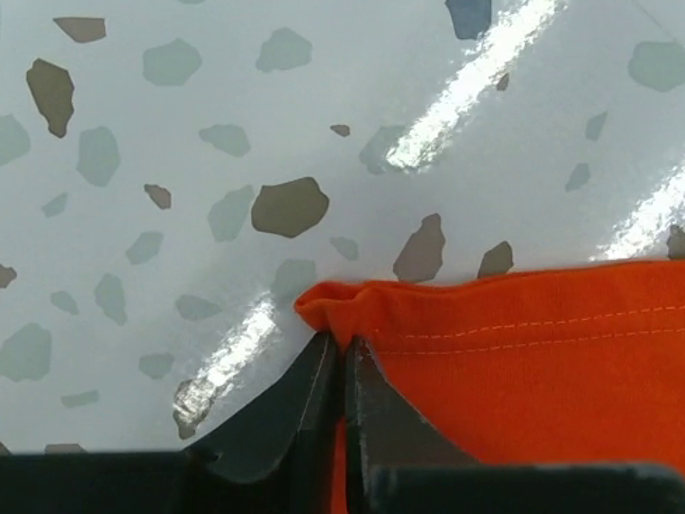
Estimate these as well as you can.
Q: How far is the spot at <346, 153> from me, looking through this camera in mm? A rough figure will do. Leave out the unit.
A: 147
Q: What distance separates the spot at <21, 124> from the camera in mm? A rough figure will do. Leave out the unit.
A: 151
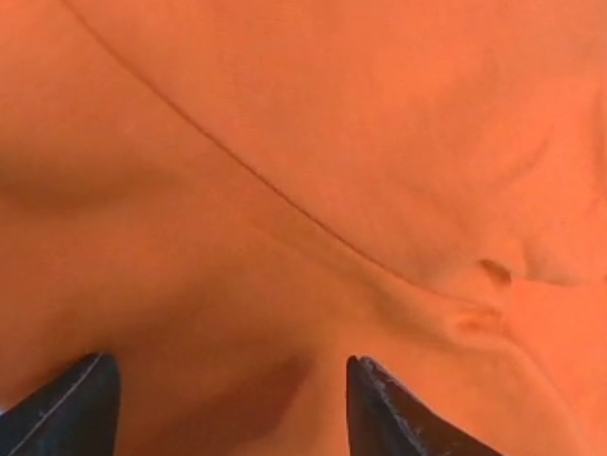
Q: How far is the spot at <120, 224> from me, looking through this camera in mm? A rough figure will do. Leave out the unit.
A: 146
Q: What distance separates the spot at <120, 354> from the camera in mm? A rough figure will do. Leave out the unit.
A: 148
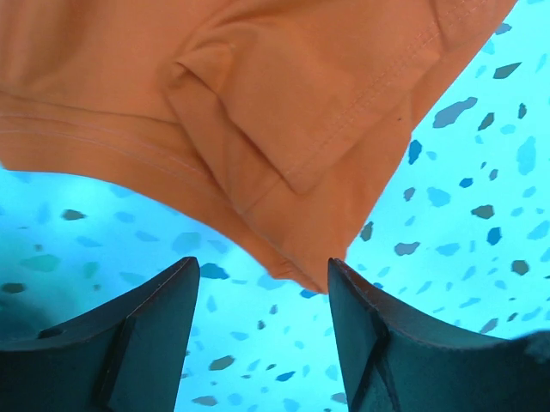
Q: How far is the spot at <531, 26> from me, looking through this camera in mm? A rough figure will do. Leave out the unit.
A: 197
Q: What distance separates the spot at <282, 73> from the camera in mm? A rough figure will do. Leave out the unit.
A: 164
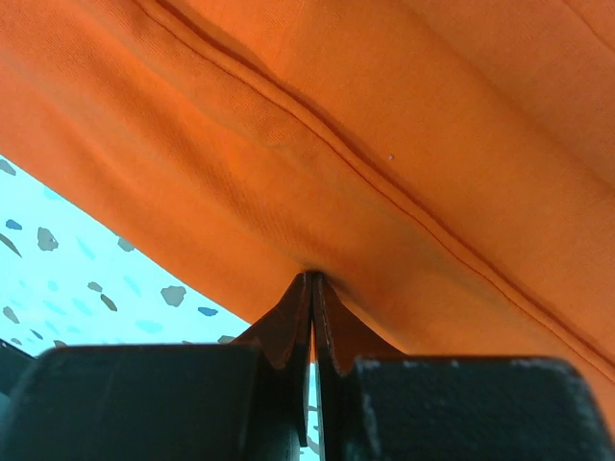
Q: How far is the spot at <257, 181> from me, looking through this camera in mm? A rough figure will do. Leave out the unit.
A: 128
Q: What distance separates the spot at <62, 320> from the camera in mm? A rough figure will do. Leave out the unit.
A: 244
